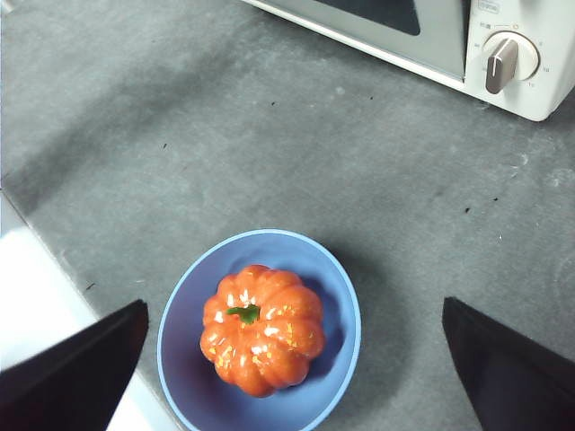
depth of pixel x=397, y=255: 30.6 cm
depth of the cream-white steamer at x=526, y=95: 27.4 cm
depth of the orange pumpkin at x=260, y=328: 25.1 cm
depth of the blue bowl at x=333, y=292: 28.9 cm
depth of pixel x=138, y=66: 50.4 cm
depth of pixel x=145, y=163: 42.6 cm
